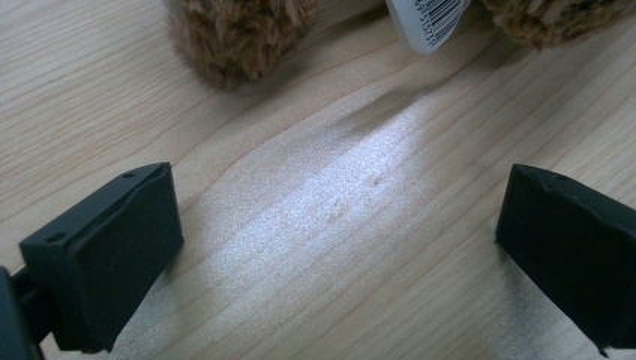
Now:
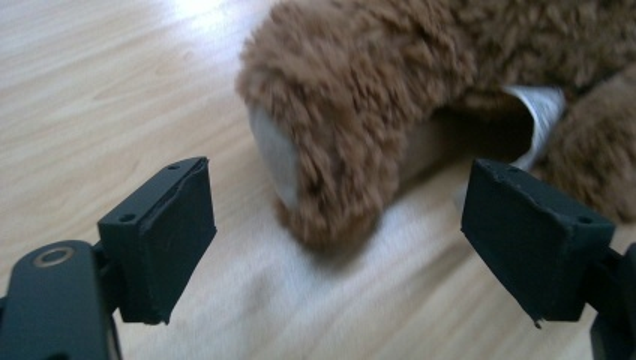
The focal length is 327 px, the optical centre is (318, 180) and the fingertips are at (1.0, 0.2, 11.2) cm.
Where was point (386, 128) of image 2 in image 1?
out of view
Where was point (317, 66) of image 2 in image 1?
out of view
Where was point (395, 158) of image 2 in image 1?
out of view
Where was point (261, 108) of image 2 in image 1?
out of view
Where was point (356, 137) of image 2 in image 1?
out of view
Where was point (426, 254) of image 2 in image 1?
[359, 98]
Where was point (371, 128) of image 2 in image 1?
out of view
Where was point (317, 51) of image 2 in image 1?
out of view
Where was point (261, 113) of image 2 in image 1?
out of view
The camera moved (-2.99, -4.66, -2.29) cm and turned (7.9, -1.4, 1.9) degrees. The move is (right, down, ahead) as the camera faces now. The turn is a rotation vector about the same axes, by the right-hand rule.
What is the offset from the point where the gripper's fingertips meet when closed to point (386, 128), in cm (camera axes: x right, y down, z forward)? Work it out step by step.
In image 1: out of view, so can't triangulate
Depth ≈ 13.0 cm
Right of the camera = (x - centre x) * depth / focal length = (386 - 318) * 13.0 / 327 = 2.7 cm
Down from the camera = (y - centre y) * depth / focal length = (128 - 180) * 13.0 / 327 = -2.1 cm
Offset = (right, down, depth) - fingertips = (2.7, -2.1, 13.0) - (1.0, 0.2, 11.2) = (1.7, -2.3, 1.8) cm
Would the fingertips close on that exact spot? no
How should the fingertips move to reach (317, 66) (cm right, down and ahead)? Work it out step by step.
In image 1: out of view, so can't triangulate
Depth ≈ 11.9 cm
Right of the camera = (x - centre x) * depth / focal length = (317 - 318) * 11.9 / 327 = 0.0 cm
Down from the camera = (y - centre y) * depth / focal length = (66 - 180) * 11.9 / 327 = -4.1 cm
Offset = (right, down, depth) - fingertips = (0.0, -4.1, 11.9) - (1.0, 0.2, 11.2) = (-1.0, -4.3, 0.7) cm
Would the fingertips close on that exact spot? no
